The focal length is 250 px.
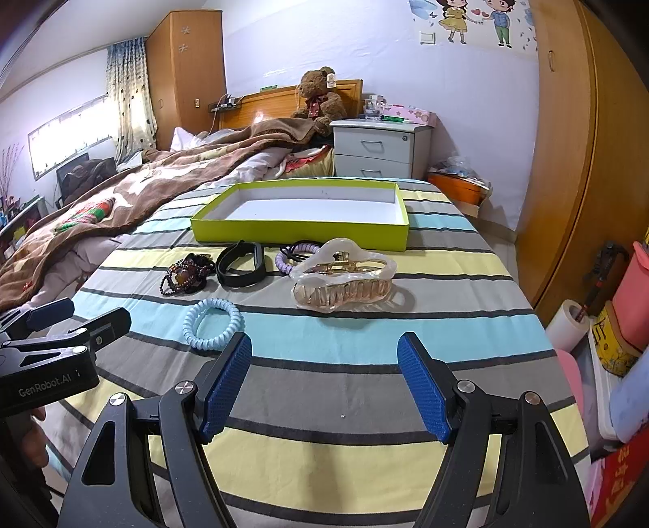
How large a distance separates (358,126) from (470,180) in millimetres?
643

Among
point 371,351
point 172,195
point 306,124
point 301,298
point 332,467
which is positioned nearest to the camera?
point 332,467

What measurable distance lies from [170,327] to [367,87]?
163.2 centimetres

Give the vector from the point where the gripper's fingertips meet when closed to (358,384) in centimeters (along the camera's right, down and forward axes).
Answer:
(2.3, 3.7, 2.5)

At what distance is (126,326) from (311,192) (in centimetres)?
33.9

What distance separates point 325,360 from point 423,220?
25.9 centimetres

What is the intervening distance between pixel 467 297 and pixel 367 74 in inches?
62.42

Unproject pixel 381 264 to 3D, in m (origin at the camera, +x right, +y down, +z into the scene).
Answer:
(0.052, -0.007, 0.217)

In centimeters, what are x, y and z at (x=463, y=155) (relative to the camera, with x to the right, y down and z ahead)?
(79.9, -66.3, 113.9)

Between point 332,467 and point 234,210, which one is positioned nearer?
point 332,467

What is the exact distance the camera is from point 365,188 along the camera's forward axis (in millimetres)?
380

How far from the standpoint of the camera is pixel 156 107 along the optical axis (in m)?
1.729

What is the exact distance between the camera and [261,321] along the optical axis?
0.663 feet

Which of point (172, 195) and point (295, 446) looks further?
point (172, 195)

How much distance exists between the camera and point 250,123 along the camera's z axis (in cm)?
177.4

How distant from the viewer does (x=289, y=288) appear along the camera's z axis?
0.765 ft

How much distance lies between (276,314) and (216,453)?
0.407 ft

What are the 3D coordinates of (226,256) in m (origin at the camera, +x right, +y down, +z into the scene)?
(-0.105, -0.018, 0.261)

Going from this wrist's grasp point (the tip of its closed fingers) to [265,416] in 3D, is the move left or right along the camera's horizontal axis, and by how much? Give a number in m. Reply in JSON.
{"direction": "left", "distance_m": 0.037}

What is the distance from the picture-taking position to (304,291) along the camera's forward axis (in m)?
0.201

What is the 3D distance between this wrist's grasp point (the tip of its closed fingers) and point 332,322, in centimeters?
7.1

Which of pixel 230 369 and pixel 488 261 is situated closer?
pixel 230 369

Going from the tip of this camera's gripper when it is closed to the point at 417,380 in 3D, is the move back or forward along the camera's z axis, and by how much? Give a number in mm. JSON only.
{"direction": "back", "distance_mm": 40}

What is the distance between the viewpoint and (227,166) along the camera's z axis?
35.71 inches

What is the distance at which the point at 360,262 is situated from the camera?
21.7 cm

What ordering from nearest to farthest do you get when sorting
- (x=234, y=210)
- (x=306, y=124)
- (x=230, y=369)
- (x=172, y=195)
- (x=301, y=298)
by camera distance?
(x=230, y=369) → (x=301, y=298) → (x=234, y=210) → (x=172, y=195) → (x=306, y=124)

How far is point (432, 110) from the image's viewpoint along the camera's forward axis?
3.603 feet
